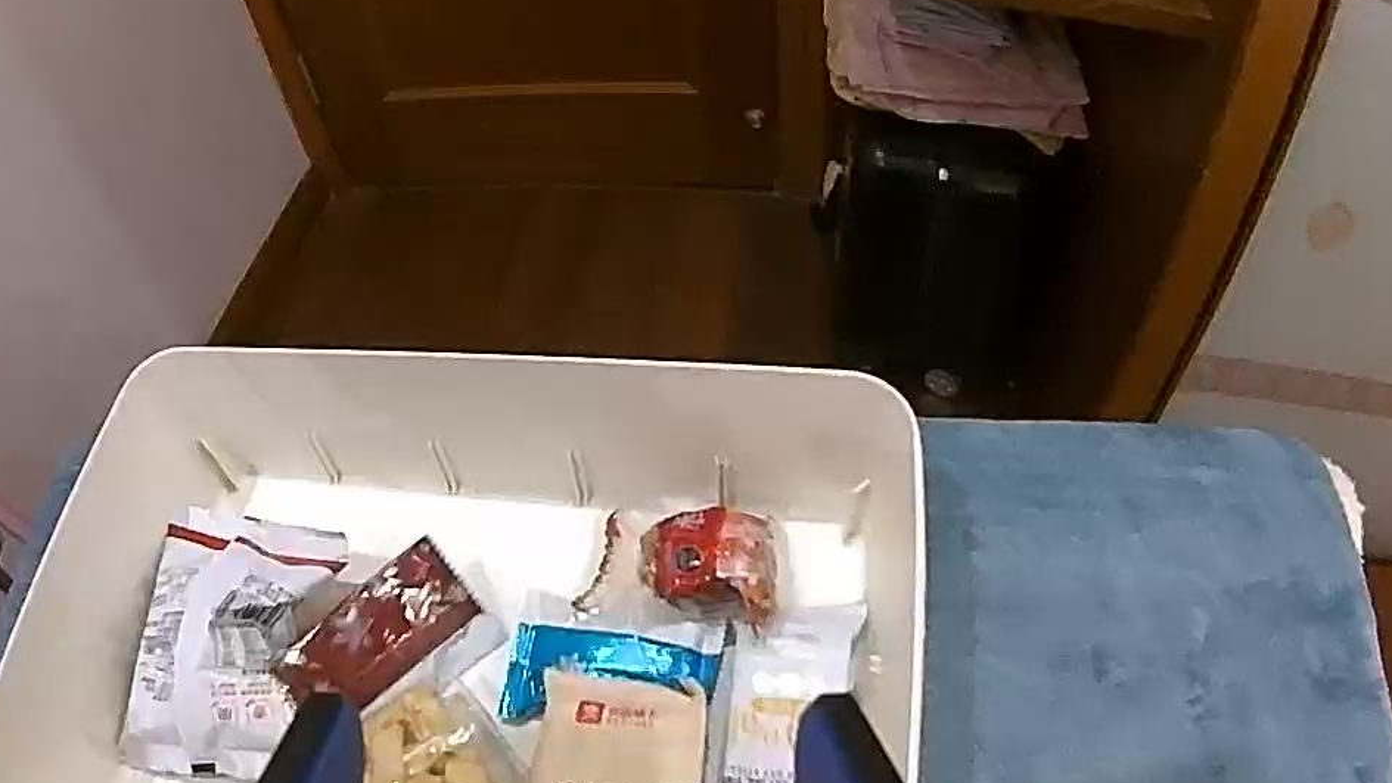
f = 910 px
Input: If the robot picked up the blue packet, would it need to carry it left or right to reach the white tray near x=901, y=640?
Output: Right
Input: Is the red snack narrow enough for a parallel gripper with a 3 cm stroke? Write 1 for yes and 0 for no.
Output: 0
